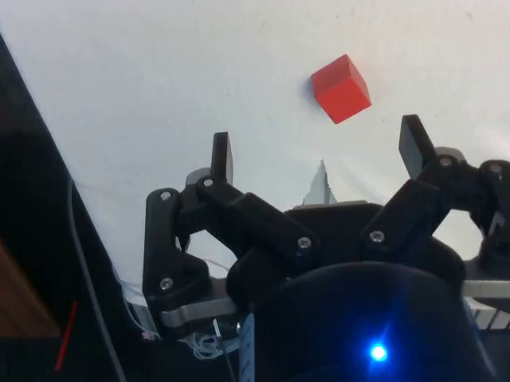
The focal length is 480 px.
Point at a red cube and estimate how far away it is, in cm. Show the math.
Pixel: (340, 91)
Edges: (325, 66), (355, 114)
Apparent size = √((355 − 325)² + (114 − 66)²) = 57 px
Physical size ≈ 6.9 cm
Distance = focal length × physical size / apparent size = 480 × 6.9 / 57 = 58.1 cm
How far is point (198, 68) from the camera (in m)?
0.590
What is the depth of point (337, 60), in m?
0.578
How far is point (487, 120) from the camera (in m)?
0.643
